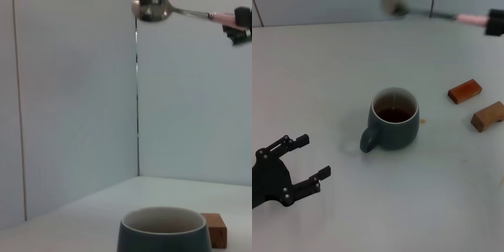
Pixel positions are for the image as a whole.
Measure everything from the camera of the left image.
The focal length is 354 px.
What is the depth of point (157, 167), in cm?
92.6
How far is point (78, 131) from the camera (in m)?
0.730
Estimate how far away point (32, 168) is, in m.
0.629
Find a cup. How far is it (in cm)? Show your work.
Pixel: (164, 245)
Endpoints: (118, 243), (210, 243)
Size in pixels = 210 − 118 = 92 px
Real size ≈ 8.2 cm
Distance = focal length × real size / size in pixels = 354 × 8.2 / 92 = 31.6 cm
